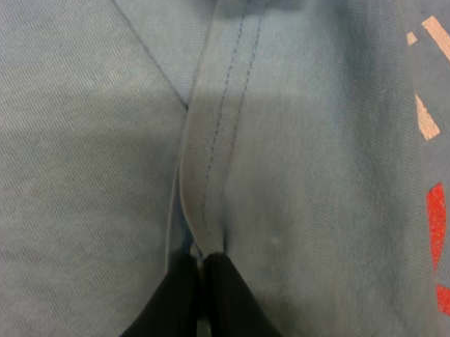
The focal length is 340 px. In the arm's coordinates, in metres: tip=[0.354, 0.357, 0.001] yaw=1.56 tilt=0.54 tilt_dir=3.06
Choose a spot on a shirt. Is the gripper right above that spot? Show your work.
Shirt: pixel (29, 119)
Going straight down, the gripper lands at: (201, 268)
Offset right in the image ≈ -0.054 m
Offset up in the image ≈ 0.044 m
Image right, in the arm's axes = (cos(yaw), sin(yaw)) = (cos(1.56), sin(1.56)) = (0.011, 1.000)
Image up, in the arm's axes = (-sin(yaw), cos(yaw)) = (-1.000, 0.011)
Move = offset right × image right + offset up × image up = -0.054 × (0.011, 1.000) + 0.044 × (-1.000, 0.011) = (-0.045, -0.054) m
Goal = tip + move = (0.354, 0.357) + (-0.045, -0.054) = (0.309, 0.303) m
Distance to move = √((-0.045)² + (-0.054)²) = 0.070 m
Lined up (within 0.02 m)? 0.070 ≥ 0.02, so no
